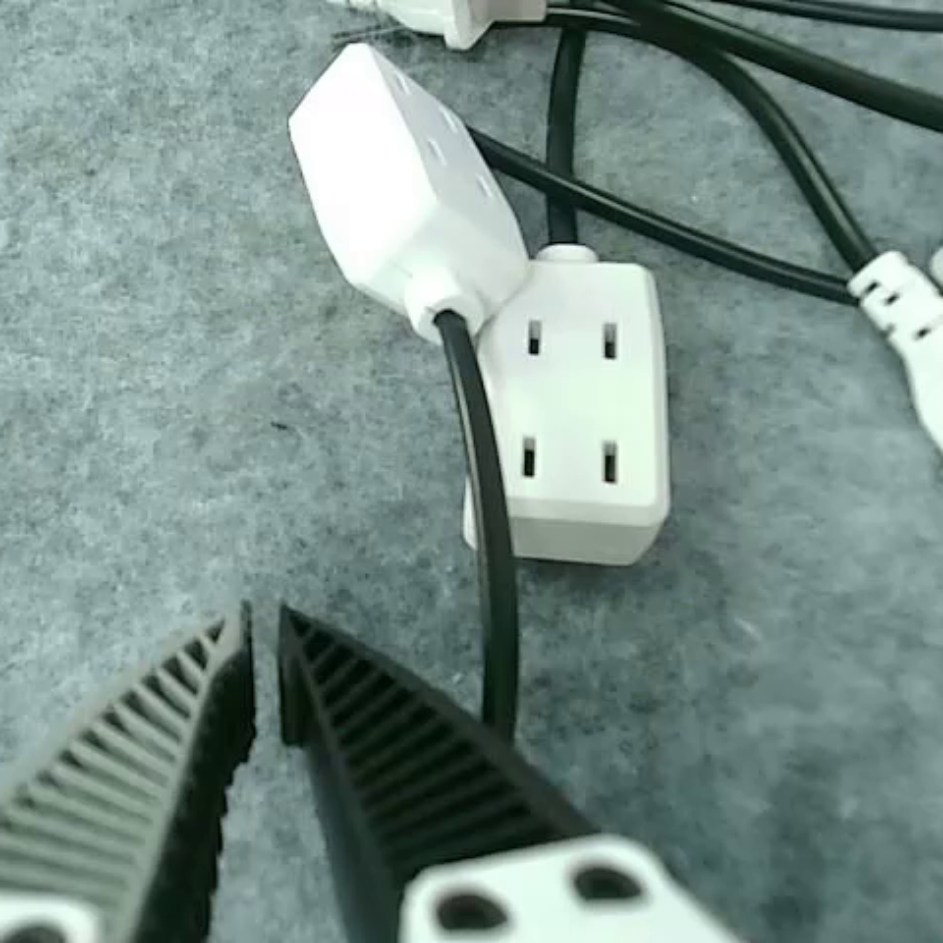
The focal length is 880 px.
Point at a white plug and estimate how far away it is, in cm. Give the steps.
Position in the image: (570, 354)
Edge pixels: (567, 246), (579, 560)
Apparent span = √((579 - 567)² + (560 - 246)²) = 314 px
Physical span ≈ 5.4 cm
Depth = focal length × physical span / apparent span = 880 × 5.4 / 314 = 15.1 cm
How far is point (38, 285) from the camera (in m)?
0.178
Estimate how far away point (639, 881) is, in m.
0.071
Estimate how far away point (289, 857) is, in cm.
14.4
